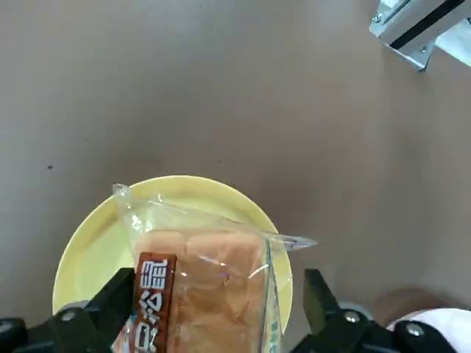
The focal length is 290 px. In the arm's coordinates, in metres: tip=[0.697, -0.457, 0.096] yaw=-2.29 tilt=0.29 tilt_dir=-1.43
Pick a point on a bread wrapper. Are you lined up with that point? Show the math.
Bread wrapper: pixel (203, 243)
Going straight down, the gripper lands at: (221, 273)
Offset right in the picture ≈ -0.010 m
Offset up in the picture ≈ 0.018 m
Picture right, in the arm's axes = (cos(yaw), sin(yaw)) = (cos(-2.29), sin(-2.29)) = (-0.659, -0.752)
Picture up, in the arm's axes = (-sin(yaw), cos(yaw)) = (0.752, -0.659)
Move = offset right × picture right + offset up × picture up = -0.010 × (-0.659, -0.752) + 0.018 × (0.752, -0.659) = (0.020, -0.004) m
Target = tip + move = (0.697, -0.457) + (0.020, -0.004) = (0.717, -0.461) m
Length of the move = √(0.020² + (-0.004)²) = 0.02040 m
Lined up (within 0.02 m)? 0.02040 ≥ 0.02, so no
